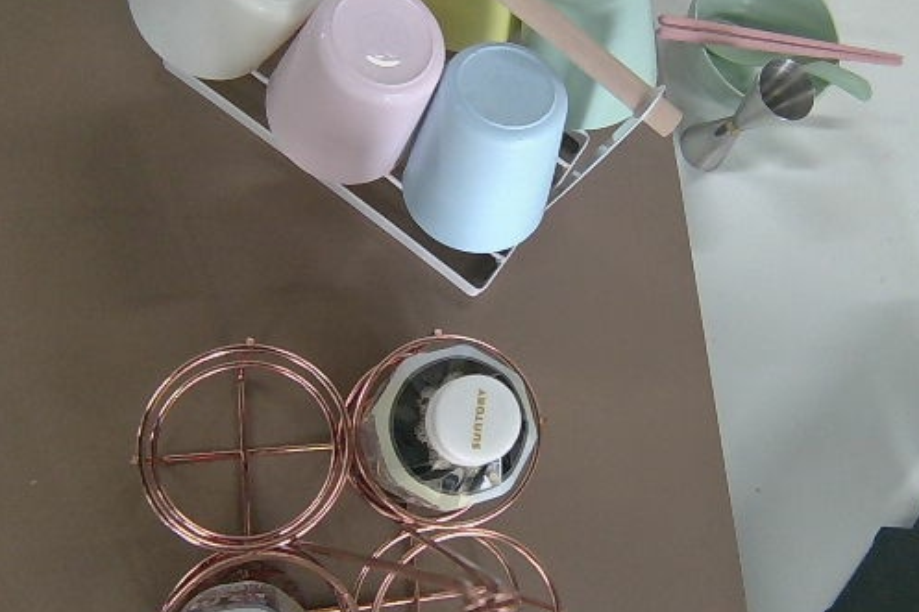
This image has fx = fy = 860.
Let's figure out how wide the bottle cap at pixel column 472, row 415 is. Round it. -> Approx. 4 centimetres
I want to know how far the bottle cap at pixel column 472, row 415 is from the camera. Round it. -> Approx. 36 centimetres
